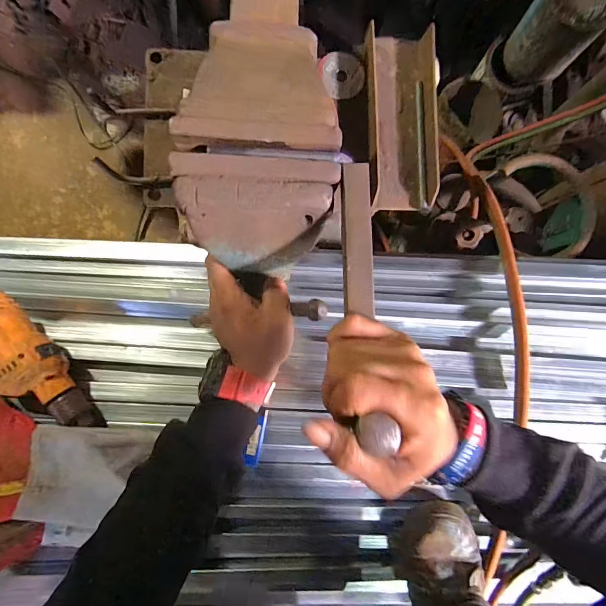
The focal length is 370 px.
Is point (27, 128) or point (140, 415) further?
point (27, 128)

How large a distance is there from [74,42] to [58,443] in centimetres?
130.7

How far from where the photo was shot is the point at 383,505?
1.822ft

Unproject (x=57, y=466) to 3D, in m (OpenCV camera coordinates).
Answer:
(-0.327, 0.218, 0.494)

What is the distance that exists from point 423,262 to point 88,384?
1.722 feet

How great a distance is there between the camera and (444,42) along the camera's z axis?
110.0 centimetres

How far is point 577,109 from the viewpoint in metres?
0.77

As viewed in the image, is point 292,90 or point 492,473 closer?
point 492,473

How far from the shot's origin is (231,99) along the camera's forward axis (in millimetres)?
285

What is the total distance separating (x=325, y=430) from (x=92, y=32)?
5.025ft

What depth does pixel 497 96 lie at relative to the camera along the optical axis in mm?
1006

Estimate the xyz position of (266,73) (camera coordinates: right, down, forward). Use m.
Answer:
(-0.029, -0.182, 0.294)

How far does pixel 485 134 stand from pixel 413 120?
70.9 centimetres

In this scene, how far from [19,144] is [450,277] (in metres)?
1.36

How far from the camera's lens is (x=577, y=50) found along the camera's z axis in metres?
0.89

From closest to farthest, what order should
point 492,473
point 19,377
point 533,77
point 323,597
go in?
point 492,473 → point 19,377 → point 323,597 → point 533,77

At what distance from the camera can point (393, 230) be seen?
0.98m

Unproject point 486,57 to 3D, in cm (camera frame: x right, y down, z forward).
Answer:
(50.9, -68.1, 103.2)

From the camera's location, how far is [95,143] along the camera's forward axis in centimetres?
118.7

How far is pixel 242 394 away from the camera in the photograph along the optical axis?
341mm

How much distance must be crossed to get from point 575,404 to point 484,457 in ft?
1.25

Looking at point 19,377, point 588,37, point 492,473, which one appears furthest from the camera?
point 588,37

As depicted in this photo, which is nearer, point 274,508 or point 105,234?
point 274,508
